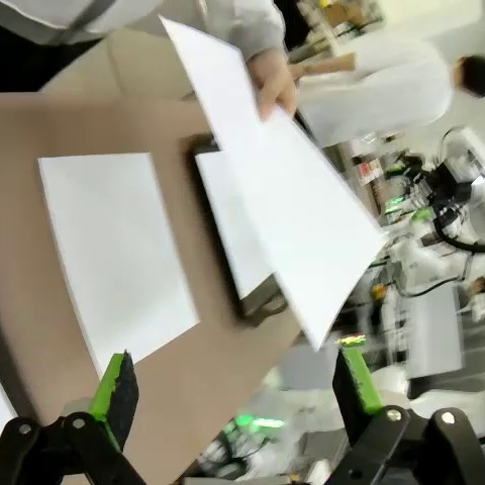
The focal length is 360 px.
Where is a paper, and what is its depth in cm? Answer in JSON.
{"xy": [122, 270], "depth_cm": 49.7}
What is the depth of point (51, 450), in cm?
9.4
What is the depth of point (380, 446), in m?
0.086
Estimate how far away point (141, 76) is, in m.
1.977
